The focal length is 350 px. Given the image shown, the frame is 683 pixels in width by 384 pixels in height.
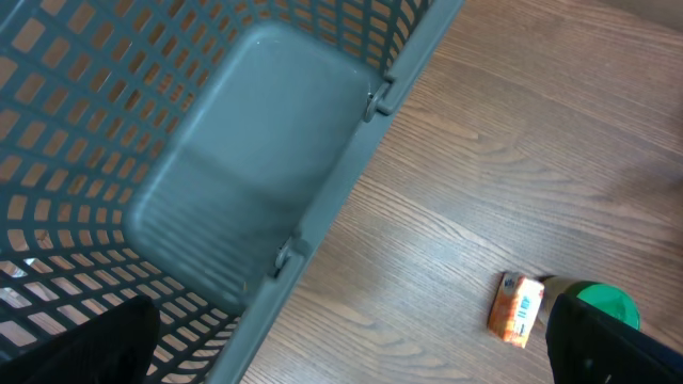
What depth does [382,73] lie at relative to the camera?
1.488 feet

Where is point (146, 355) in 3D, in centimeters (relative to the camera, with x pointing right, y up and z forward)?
(-5.2, -4.3, 9.1)

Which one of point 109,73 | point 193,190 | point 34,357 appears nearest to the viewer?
point 34,357

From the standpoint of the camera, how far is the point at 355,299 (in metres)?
0.44

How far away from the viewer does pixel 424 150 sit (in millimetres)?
466

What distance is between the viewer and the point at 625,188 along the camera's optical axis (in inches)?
17.36

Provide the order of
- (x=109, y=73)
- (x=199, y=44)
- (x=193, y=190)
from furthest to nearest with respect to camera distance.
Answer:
(x=193, y=190), (x=199, y=44), (x=109, y=73)

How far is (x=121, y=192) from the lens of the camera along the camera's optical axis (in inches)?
17.07

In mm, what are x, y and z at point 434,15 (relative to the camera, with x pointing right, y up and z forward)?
(51, 100, 194)

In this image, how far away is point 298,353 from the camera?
1.440 ft

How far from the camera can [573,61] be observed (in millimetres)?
470

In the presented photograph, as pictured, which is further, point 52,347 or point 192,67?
point 192,67

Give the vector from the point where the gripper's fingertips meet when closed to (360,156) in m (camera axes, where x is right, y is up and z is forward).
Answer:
(0.010, 0.054, 0.099)

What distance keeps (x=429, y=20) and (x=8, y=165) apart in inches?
14.29

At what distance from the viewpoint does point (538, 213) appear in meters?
0.44

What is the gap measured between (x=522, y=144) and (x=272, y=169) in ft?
1.09

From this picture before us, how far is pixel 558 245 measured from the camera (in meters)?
0.44

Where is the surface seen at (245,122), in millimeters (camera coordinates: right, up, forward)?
(-132, 97, 470)

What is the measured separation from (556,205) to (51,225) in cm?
58.1

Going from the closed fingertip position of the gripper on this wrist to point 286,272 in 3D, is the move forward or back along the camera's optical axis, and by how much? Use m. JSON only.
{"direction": "forward", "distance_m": 0.085}

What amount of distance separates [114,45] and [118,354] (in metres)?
0.36

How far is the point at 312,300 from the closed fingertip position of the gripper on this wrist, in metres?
0.37

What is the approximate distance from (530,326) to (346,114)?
40.8 cm

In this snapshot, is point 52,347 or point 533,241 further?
point 533,241

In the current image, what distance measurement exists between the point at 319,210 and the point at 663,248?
478mm

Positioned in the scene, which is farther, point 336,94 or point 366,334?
point 336,94

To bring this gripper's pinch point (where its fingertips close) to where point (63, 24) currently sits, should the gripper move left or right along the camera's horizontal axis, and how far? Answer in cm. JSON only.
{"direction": "left", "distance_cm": 22.8}
